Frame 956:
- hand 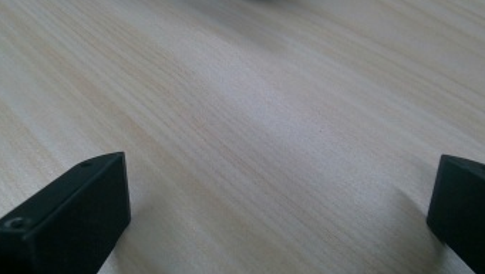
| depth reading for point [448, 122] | 4 inches |
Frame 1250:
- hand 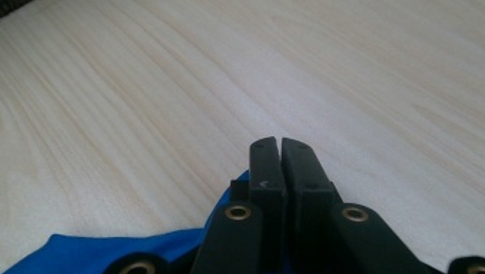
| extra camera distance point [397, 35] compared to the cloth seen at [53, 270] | 3 inches |
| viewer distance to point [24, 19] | 8 inches |
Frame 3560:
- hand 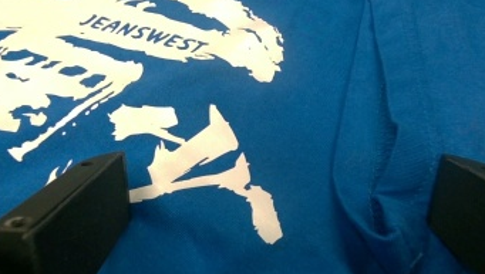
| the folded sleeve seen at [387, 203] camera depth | 3 inches |
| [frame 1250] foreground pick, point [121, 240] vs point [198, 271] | Point [198, 271] |
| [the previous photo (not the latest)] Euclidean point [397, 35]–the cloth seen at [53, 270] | 8 inches |
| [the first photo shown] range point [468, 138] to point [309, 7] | 3 inches |
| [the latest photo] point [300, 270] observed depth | 3 inches |
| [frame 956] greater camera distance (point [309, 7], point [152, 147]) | Point [309, 7] |
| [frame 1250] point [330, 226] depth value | 3 inches |
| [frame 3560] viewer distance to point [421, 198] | 3 inches |
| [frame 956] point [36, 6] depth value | 6 inches |
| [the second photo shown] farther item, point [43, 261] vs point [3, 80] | Point [3, 80] |
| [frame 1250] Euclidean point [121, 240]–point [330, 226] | 3 inches |
